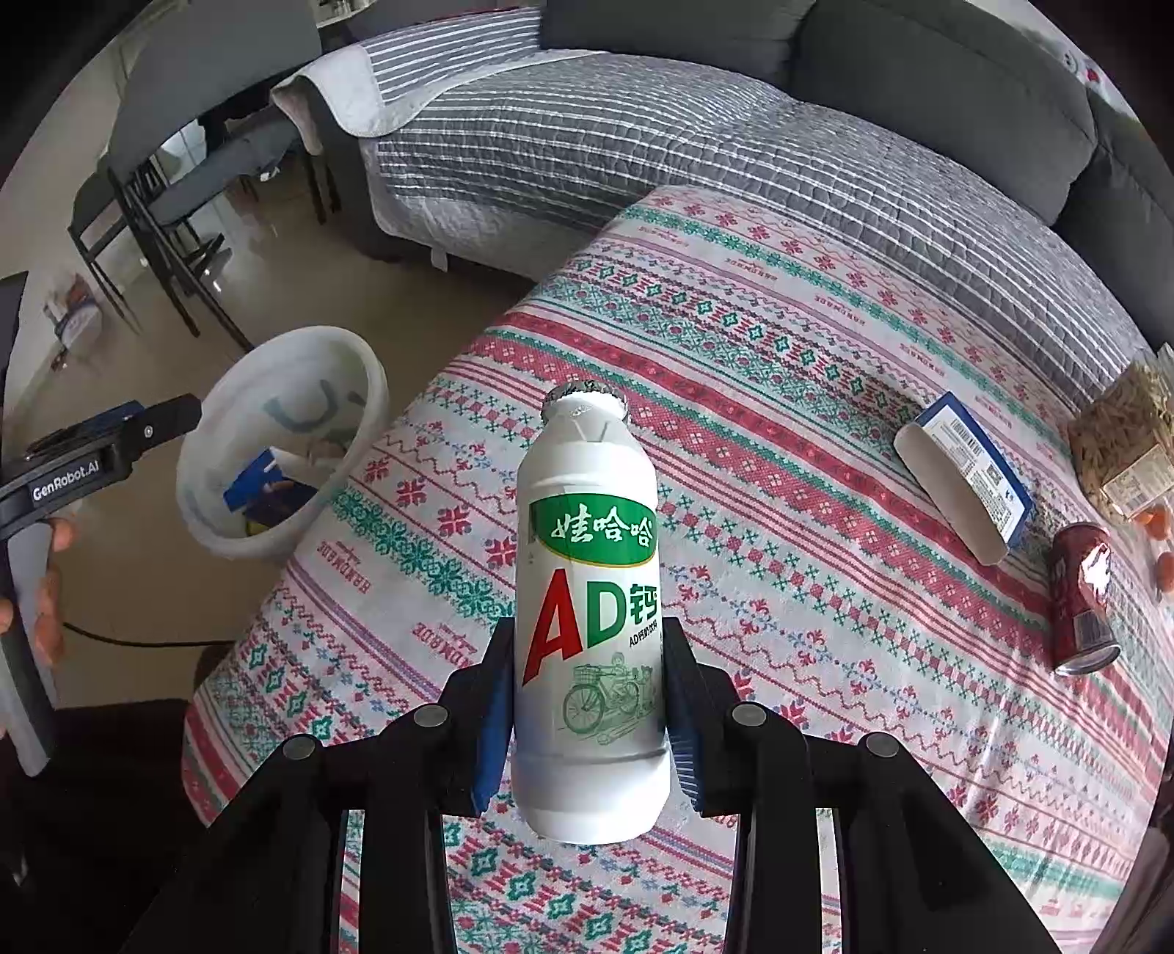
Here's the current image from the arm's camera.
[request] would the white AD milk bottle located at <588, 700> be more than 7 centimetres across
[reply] No.
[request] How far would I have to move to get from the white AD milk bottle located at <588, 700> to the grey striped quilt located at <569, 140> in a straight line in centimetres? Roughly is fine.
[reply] 53
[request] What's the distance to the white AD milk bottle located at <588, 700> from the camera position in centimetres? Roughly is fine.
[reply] 9
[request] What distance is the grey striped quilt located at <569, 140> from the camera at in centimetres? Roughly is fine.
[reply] 37
